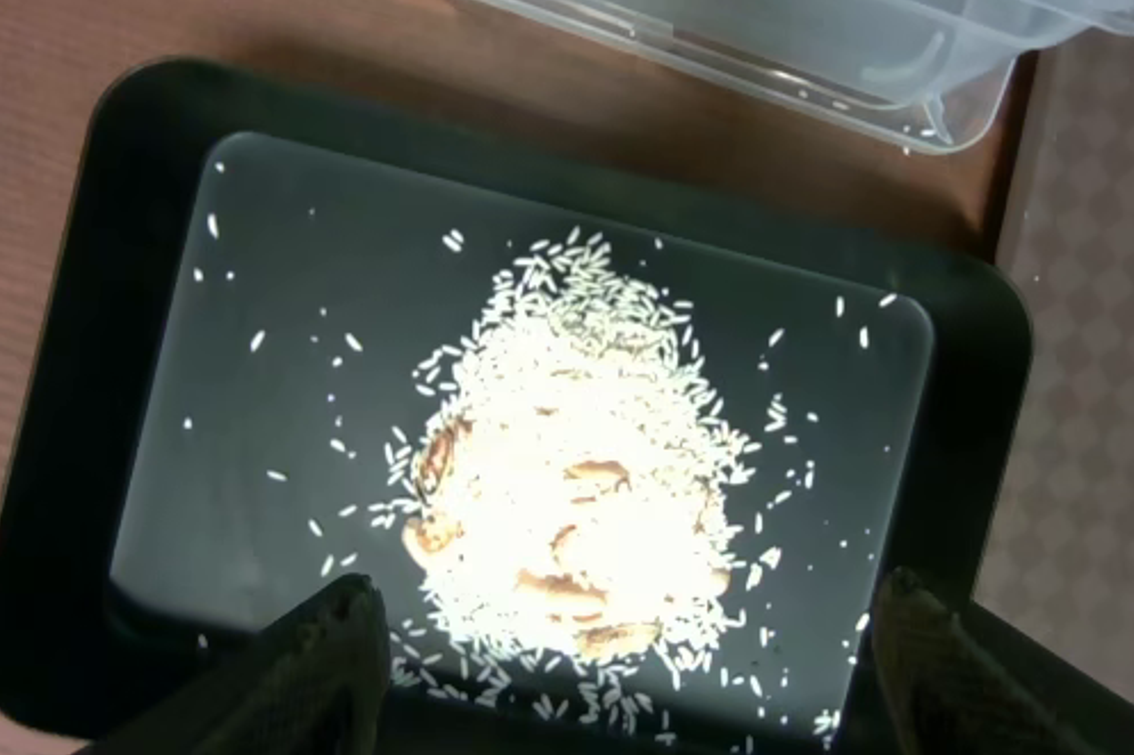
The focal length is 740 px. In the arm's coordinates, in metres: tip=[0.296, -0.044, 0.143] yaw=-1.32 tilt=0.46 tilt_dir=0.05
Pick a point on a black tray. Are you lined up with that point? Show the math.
Black tray: at (83, 651)
Where the gripper would land: (575, 450)
Gap right in the image: about -0.151 m
Gap up in the image: about -0.061 m
Image right, in the arm's axes = (cos(yaw), sin(yaw)) = (cos(-1.32), sin(-1.32)) = (0.248, -0.969)
Image up, in the arm's axes = (-sin(yaw), cos(yaw)) = (0.969, 0.248)
Move = gap right * image right + gap up * image up = -0.151 * (0.248, -0.969) + (-0.061) * (0.969, 0.248) = (-0.097, 0.131) m
New position = tip + move = (0.296, -0.044) + (-0.097, 0.131) = (0.199, 0.087) m
Length of the move = sqrt((-0.097)^2 + 0.131^2) = 0.163 m
Lined up (within 0.02 m)? 0.163 >= 0.02, so no
